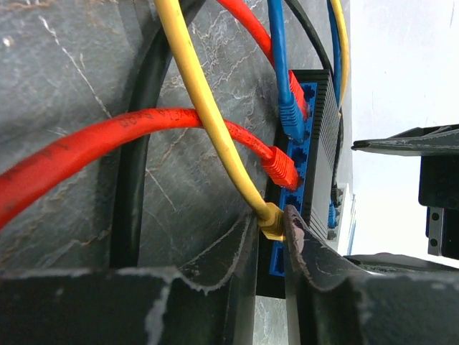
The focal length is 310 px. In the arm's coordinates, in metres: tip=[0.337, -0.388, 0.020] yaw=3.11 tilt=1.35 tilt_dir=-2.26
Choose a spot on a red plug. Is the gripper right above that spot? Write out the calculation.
Red plug: at (278, 165)
Spot straight below the gripper: (245, 211)
Offset right in the picture ≈ 0.000 m
Offset up in the picture ≈ 0.022 m
Picture right, in the arm's axes = (cos(yaw), sin(yaw)) = (cos(3.11), sin(3.11)) = (-1.000, 0.032)
Picture up, in the arm's axes = (-sin(yaw), cos(yaw)) = (-0.032, -1.000)
Move = offset right × picture right + offset up × picture up = 0.000 × (-1.000, 0.032) + 0.022 × (-0.032, -1.000) = (-0.001, -0.022) m
New position = tip + move = (0.337, -0.388) + (-0.001, -0.022) = (0.336, -0.410) m
Distance to move = √((-0.001)² + (-0.022)²) = 0.022 m
Lined up (within 0.02 m)? 0.022 ≥ 0.02, so no
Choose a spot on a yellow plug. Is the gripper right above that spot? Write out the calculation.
Yellow plug: at (272, 226)
Spot straight below the gripper: (245, 211)
Offset right in the picture ≈ -0.012 m (as if seen from straight overhead; perspective puts the point's pixel right of the landing spot)
Offset up in the picture ≈ -0.004 m
Picture right, in the arm's axes = (cos(yaw), sin(yaw)) = (cos(3.11), sin(3.11)) = (-1.000, 0.032)
Picture up, in the arm's axes = (-sin(yaw), cos(yaw)) = (-0.032, -1.000)
Move = offset right × picture right + offset up × picture up = -0.012 × (-1.000, 0.032) + (-0.004) × (-0.032, -1.000) = (0.012, 0.004) m
New position = tip + move = (0.337, -0.388) + (0.012, 0.004) = (0.349, -0.384) m
Distance to move = √(0.012² + 0.004²) = 0.013 m
Lined up (within 0.02 m)? 0.013 < 0.02, so yes
